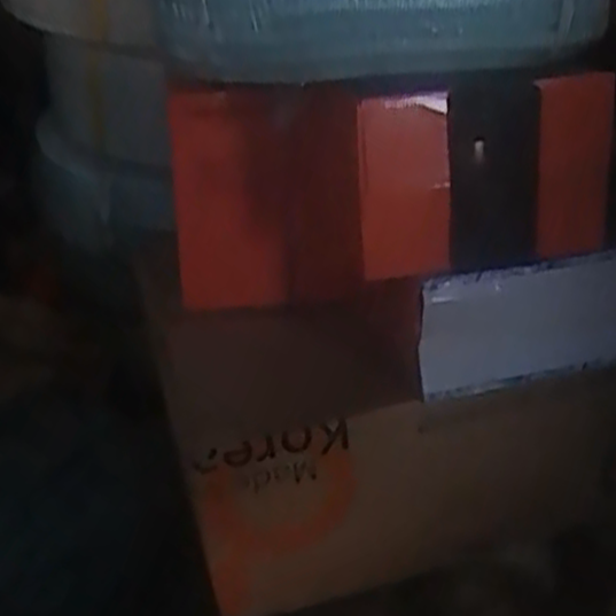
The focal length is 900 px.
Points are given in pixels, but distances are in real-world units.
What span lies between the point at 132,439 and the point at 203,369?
0.13 meters

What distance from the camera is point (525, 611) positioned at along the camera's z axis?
1.31m

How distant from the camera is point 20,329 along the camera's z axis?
1.26 metres

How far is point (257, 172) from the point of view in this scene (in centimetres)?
102.2

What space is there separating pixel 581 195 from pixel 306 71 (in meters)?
0.29

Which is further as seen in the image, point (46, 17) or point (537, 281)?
point (46, 17)

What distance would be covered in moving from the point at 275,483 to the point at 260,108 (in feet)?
1.31

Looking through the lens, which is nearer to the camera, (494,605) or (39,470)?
(39,470)

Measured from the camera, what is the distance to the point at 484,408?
906 millimetres

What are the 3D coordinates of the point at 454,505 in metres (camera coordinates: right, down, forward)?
(0.160, 0.214, 0.971)

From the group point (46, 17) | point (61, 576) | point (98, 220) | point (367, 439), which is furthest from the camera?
point (98, 220)

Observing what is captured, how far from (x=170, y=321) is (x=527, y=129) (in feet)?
1.94

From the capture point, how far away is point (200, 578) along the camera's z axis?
1086mm

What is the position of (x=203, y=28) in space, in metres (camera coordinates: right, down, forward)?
(-0.102, -0.274, 0.900)

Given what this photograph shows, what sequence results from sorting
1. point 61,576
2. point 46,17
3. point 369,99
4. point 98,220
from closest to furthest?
point 369,99, point 61,576, point 46,17, point 98,220

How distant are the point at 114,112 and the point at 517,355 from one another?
682 mm

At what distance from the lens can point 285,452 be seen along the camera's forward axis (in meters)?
0.87

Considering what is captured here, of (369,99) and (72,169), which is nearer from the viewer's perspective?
(369,99)

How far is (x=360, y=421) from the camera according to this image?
90.9 cm

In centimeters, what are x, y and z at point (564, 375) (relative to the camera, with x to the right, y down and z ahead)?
(25.8, 6.8, 89.5)

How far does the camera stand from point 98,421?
1.16 metres

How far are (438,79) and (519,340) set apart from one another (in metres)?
0.26

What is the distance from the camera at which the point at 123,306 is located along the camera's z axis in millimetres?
1370
